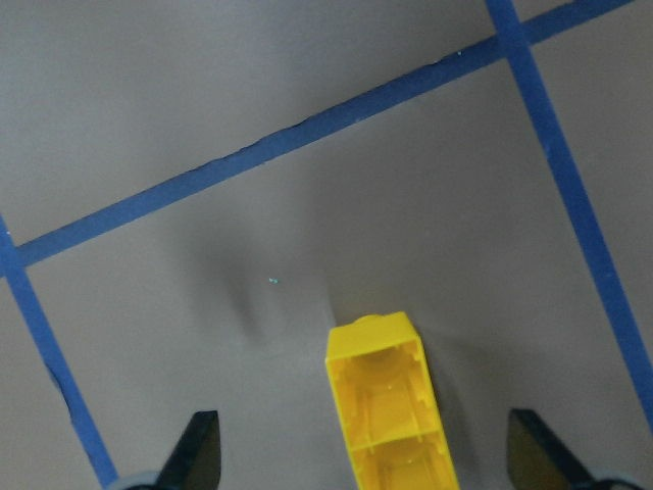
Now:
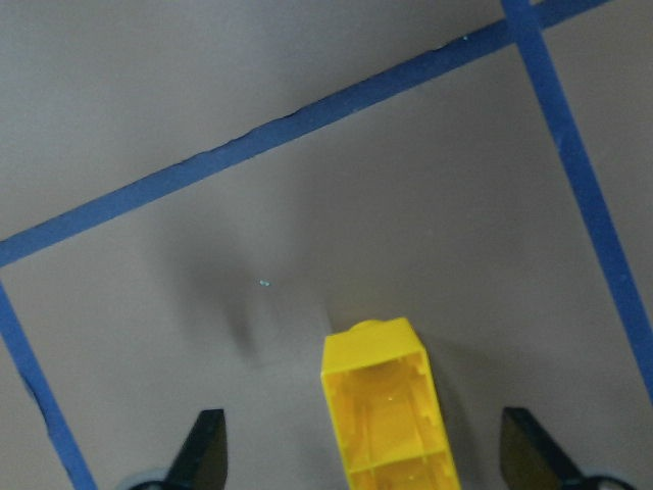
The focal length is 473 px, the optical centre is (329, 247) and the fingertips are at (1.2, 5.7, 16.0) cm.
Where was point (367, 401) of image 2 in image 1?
[368, 389]
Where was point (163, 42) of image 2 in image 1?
[180, 58]
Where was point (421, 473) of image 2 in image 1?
[419, 457]
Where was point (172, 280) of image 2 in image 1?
[187, 278]
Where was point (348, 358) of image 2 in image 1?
[350, 346]
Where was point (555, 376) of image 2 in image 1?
[546, 368]
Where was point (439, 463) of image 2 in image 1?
[433, 443]
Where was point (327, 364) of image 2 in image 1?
[330, 352]
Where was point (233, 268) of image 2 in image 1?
[243, 267]
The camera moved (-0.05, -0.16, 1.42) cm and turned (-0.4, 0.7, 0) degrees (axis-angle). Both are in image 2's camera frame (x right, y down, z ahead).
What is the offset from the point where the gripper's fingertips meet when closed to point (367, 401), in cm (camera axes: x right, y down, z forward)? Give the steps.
In image 1: (368, 389)
Lens distortion: small
Without the rotation = (368, 389) rotated by (0.4, -0.7, 0) degrees = (362, 385)
Parallax in y = 385 - 401 = -16 px
Pixels from centre = 385 - 247 = 138 px
Depth = (focal length × move down - pixels from centre × move ahead) / parallax = (473 × (-0.16) - 138 × 1.42) / (-16) = (-75.68 - 195.96) / (-16) = -271.64 / (-16) = 17.0 cm
Right of the camera = (x - centre x) × depth / focal length = (367 - 329) × 17.0 / 473 = 1.4 cm
Down from the camera = (y - centre y) × depth / focal length = (401 - 247) × 17.0 / 473 = 5.5 cm
From the fingertips = (right, down, depth) - fingertips = (1.4, 5.5, 17.0) - (1.2, 5.7, 16.0) = (0.2, -0.2, 1.0) cm
Is that point where the fingertips would close? maybe
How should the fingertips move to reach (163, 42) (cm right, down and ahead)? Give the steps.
In image 1: (180, 58)
Lens distortion: small
Without the rotation = (180, 58) rotated by (0.4, -0.7, 0) degrees = (173, 53)
Parallax in y = 53 - 42 = 11 px
Pixels from centre = 53 - 247 = -194 px
Depth = (focal length × move down - pixels from centre × move ahead) / parallax = (473 × (-0.16) - (-194) × 1.42) / 11 = (-75.68 - (-275.48)) / 11 = 199.8 / 11 = 18.2 cm
Right of the camera = (x - centre x) × depth / focal length = (163 - 329) × 18.2 / 473 = -6.4 cm
Down from the camera = (y - centre y) × depth / focal length = (42 - 247) × 18.2 / 473 = -7.9 cm
From the fingertips = (right, down, depth) - fingertips = (-6.4, -7.9, 18.2) - (1.2, 5.7, 16.0) = (-7.6, -13.6, 2.2) cm
Is that point where the fingertips would close? no
